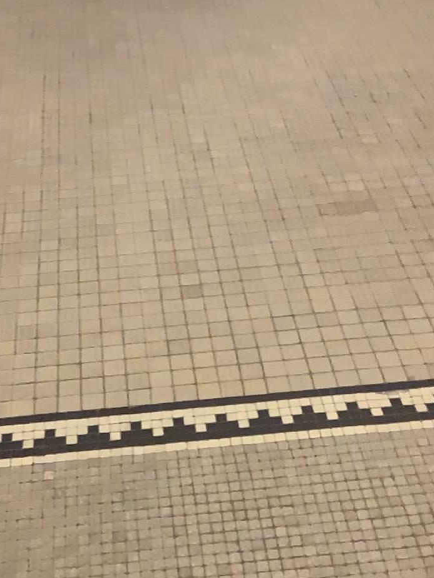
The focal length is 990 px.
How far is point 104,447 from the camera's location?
175 centimetres

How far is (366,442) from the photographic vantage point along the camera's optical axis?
5.73 ft

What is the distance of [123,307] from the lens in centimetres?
206

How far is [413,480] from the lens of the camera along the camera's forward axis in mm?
1678

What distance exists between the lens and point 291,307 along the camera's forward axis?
2044mm

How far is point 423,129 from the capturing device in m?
2.61

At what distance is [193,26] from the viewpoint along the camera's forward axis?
10.4 feet

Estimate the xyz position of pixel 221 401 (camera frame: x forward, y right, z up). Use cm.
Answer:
(184, 1, -21)

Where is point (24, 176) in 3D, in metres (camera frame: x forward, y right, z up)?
(2.48, -0.49, 0.29)

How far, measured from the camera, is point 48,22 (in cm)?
325

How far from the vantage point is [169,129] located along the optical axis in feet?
8.68

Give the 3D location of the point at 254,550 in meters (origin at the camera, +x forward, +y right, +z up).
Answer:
(1.57, 0.06, -0.41)
